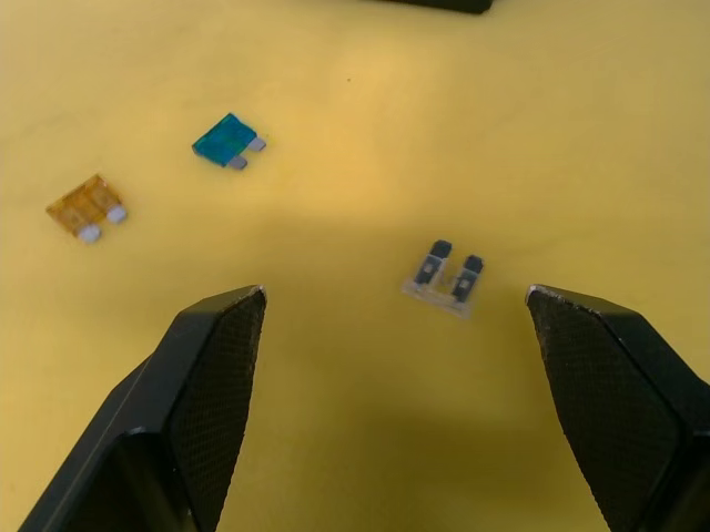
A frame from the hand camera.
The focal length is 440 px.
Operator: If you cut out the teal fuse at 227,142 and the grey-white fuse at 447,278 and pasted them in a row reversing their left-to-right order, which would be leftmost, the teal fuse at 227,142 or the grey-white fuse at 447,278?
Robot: the grey-white fuse
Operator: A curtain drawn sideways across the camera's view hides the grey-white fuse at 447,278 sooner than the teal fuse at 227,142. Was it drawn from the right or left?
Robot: right
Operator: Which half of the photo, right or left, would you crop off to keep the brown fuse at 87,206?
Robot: right
